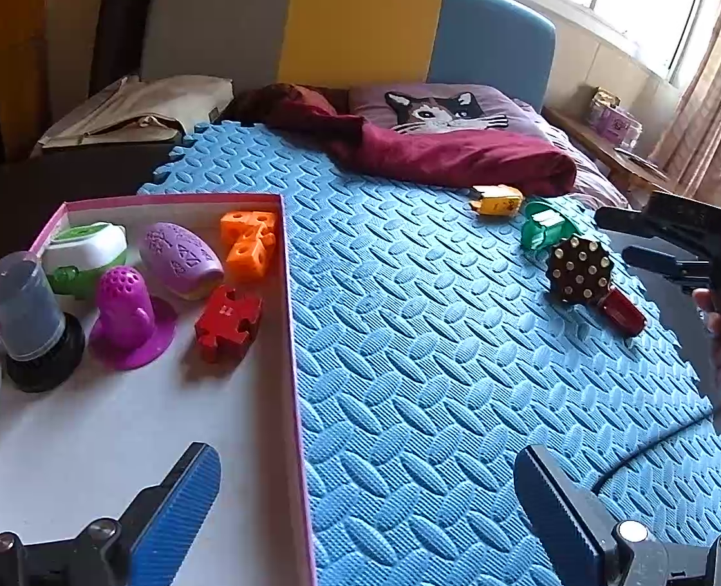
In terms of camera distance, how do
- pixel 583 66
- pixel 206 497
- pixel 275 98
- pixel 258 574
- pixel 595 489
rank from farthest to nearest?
pixel 583 66
pixel 275 98
pixel 595 489
pixel 258 574
pixel 206 497

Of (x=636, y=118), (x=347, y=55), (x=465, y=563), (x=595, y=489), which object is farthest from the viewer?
(x=636, y=118)

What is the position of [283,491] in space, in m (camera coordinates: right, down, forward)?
(-0.036, 0.090, 0.163)

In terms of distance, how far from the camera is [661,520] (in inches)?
6.95

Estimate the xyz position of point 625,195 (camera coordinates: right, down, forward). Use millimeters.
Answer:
(775, -310, 955)

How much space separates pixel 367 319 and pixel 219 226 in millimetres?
135

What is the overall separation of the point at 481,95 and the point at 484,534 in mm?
906

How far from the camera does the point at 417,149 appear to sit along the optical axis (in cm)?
43.1

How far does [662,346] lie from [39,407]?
517mm

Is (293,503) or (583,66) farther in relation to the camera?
(583,66)

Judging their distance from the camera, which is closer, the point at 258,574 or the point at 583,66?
the point at 258,574

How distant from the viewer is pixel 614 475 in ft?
0.657

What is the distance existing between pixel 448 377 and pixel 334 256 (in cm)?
12.7

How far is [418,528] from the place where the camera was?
16.3 centimetres

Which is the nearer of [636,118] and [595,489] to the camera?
[595,489]

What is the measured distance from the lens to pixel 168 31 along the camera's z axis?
76.4cm

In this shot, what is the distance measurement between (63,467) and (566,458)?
0.285 metres

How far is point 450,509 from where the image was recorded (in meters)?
0.172

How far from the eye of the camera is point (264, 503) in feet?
0.515

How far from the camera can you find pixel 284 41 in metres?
0.831

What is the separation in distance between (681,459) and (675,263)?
161mm

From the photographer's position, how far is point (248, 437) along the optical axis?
179mm

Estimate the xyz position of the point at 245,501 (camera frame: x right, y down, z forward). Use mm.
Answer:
(-53, 93, 155)
